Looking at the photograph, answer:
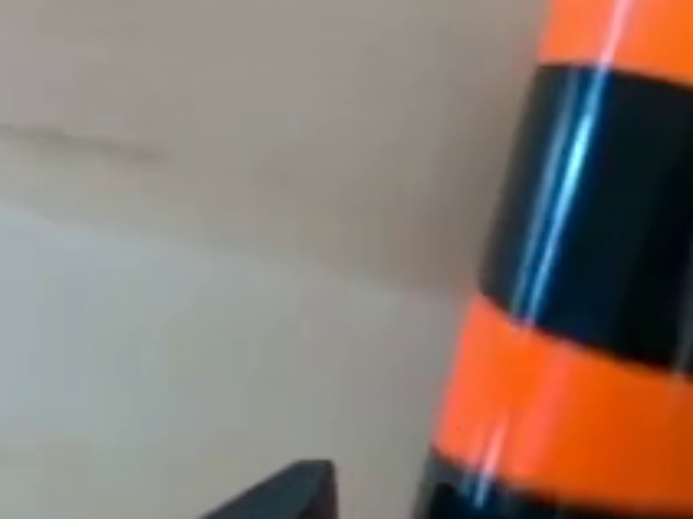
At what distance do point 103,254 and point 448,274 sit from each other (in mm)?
39

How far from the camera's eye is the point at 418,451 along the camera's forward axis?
0.123 metres

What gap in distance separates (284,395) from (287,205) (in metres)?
0.022

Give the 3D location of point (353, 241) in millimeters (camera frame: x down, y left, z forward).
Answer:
(-2, -1, 124)

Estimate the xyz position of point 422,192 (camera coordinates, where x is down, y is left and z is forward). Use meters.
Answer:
(-0.008, -0.009, 0.123)

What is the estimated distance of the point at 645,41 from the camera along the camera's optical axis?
0.086 metres

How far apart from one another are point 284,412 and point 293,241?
0.065 feet

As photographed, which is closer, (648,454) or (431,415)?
(648,454)

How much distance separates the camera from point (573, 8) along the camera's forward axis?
9.4 cm

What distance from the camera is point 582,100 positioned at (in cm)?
8.9

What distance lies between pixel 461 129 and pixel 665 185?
4.0 cm

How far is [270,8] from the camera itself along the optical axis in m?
0.124

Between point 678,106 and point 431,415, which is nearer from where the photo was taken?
point 678,106

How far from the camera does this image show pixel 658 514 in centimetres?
8.6

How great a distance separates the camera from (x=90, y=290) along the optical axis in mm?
127

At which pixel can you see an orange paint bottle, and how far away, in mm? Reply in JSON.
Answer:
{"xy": [648, 339], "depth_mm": 85}

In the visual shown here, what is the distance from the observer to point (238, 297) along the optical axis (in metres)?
0.126
